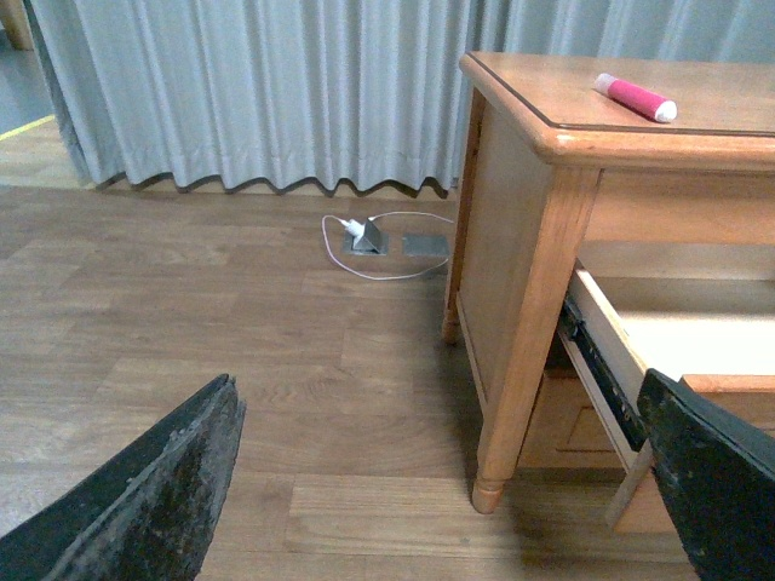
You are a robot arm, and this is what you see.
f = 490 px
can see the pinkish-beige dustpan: no
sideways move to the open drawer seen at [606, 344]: 16 cm right
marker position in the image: [635, 97]
